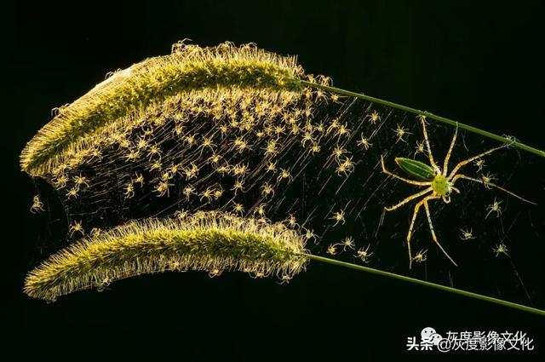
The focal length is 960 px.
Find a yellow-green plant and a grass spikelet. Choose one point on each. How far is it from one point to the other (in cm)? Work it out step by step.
Yellow-green plant: pixel (170, 252), depth ≈ 18.2 cm
Grass spikelet: pixel (158, 88), depth ≈ 18.2 cm
Gap across the image ≈ 3.1 cm
Depth gap = 18.2 - 18.2 = 0.0 cm
Total distance = √(gap across the image² + depth gap²) = √(3.1² + 0.0²) = 3.1 cm
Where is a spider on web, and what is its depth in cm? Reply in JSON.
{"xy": [437, 182], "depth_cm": 20.3}
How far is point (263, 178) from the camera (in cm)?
20.3
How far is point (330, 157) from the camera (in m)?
0.202
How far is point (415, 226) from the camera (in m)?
0.210
